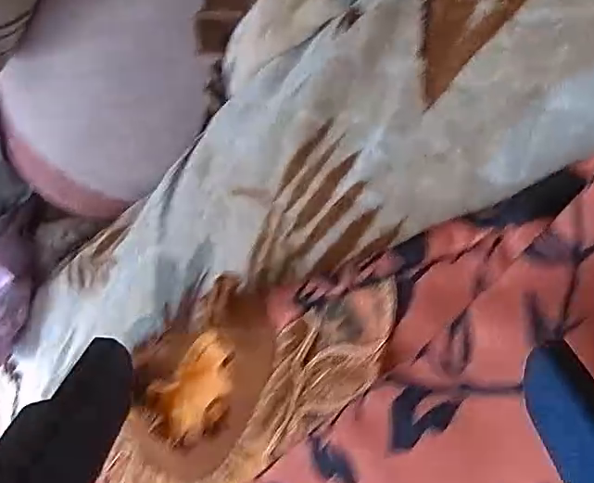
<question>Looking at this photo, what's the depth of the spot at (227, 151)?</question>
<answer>360 millimetres.</answer>
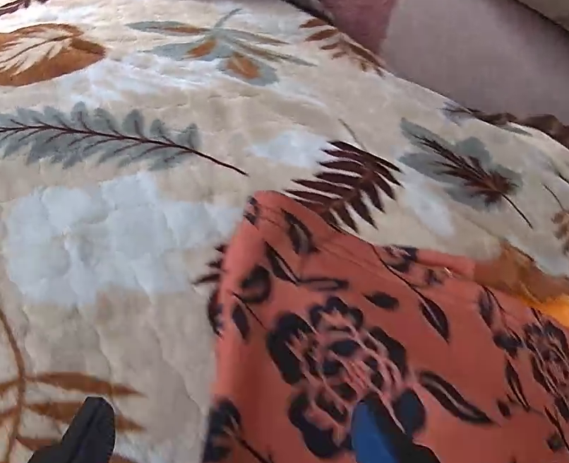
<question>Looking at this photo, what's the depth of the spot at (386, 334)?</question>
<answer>199 millimetres.</answer>
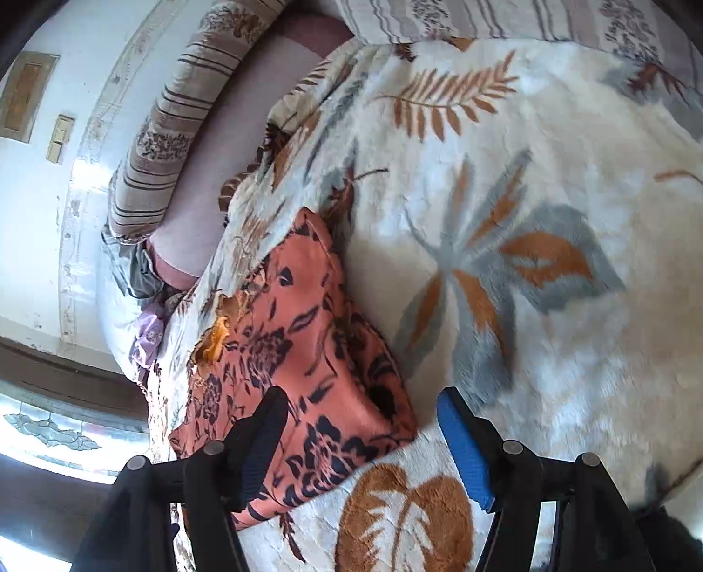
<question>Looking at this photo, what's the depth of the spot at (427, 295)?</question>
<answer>170 millimetres.</answer>
